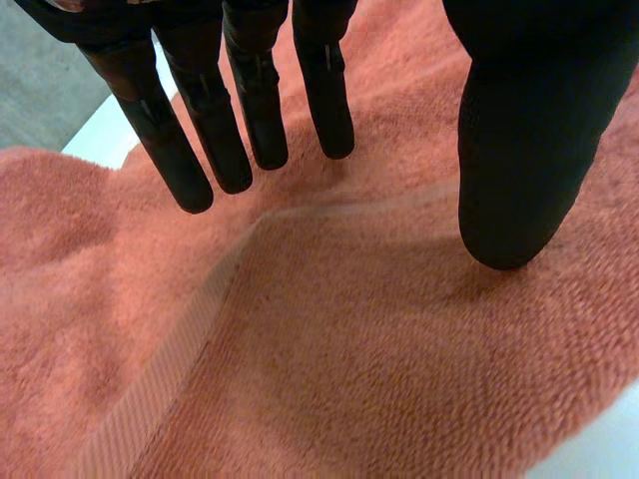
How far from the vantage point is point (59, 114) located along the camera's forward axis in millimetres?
507

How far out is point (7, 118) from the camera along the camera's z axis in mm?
462

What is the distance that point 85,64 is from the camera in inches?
21.01

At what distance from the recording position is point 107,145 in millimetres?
412

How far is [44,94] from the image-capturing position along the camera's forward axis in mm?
493

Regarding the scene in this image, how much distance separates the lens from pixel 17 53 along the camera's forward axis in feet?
1.542

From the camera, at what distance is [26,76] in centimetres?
47.7
